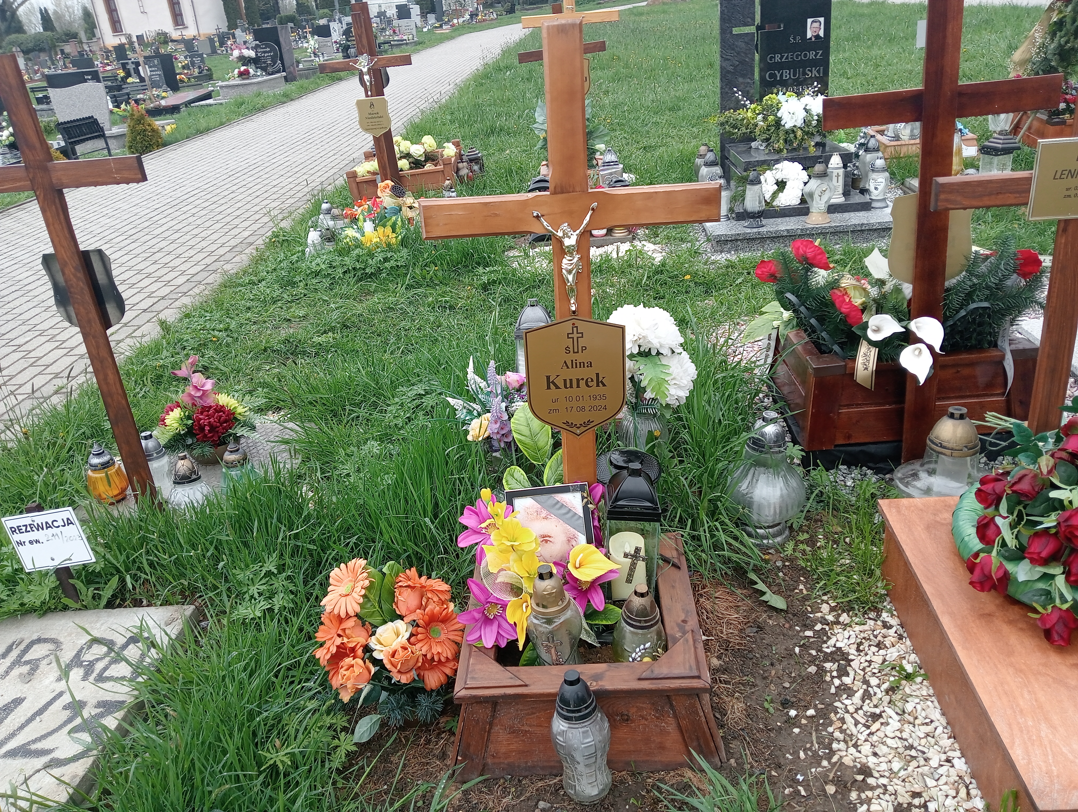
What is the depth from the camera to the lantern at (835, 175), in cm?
507.7
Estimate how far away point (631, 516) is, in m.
1.795
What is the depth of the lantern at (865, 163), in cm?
516.1
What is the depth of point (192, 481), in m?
2.405
